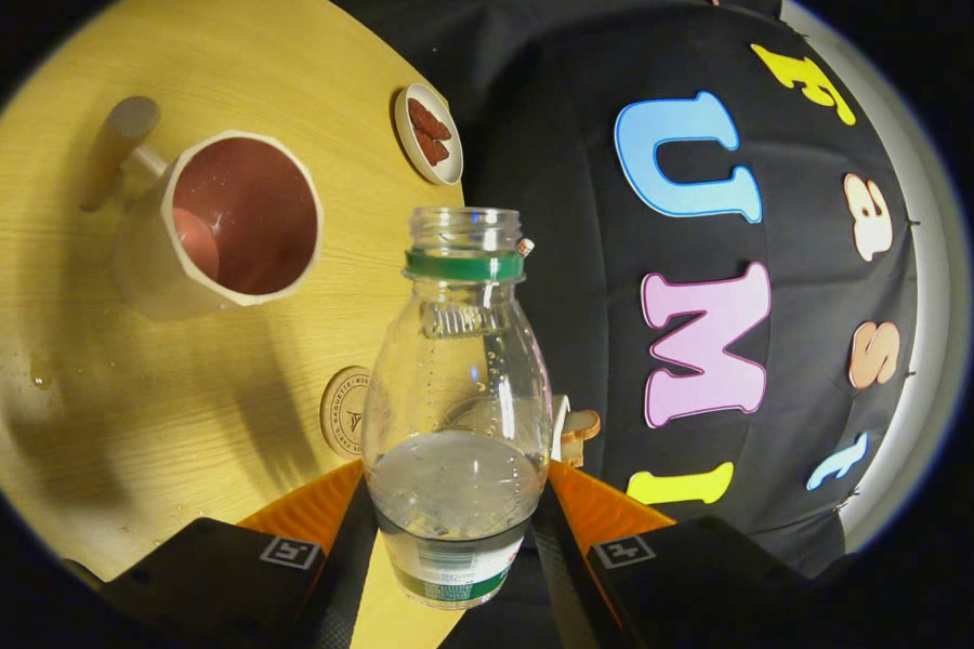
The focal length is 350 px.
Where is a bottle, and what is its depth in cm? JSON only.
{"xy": [457, 405], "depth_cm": 9.2}
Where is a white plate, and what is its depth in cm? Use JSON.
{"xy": [447, 169], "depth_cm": 57.6}
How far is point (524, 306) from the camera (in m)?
0.66
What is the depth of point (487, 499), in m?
0.09
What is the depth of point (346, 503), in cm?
9.9
